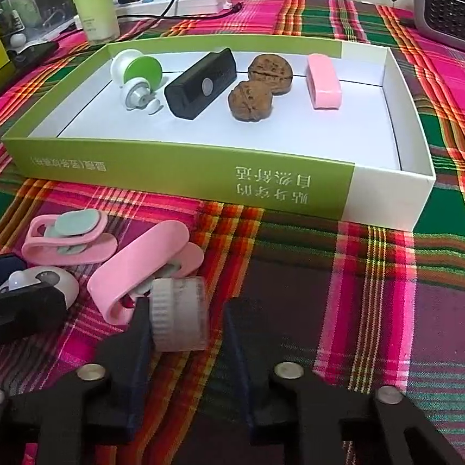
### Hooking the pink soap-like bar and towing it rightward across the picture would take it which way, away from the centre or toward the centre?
Away from the centre.

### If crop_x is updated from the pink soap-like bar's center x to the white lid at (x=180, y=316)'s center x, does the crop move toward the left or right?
Left.

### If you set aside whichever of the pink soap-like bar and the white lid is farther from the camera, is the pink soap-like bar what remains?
No.

